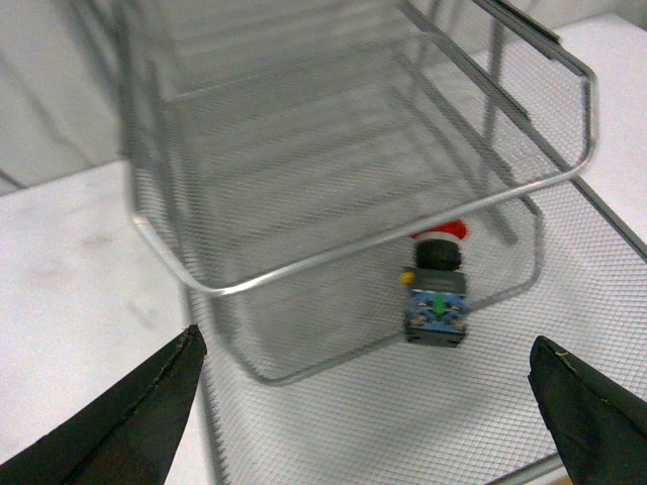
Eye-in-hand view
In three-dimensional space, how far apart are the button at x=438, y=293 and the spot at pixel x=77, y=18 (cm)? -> Estimated: 37.4 centimetres.
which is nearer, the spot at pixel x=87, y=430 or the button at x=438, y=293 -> the spot at pixel x=87, y=430
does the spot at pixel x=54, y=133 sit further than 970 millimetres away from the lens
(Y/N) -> N
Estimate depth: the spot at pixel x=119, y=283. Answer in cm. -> It's roughly 40.7 centimetres from the lens.
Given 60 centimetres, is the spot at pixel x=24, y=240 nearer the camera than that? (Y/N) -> Y
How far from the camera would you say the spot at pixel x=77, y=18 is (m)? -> Roughly 0.343 metres.
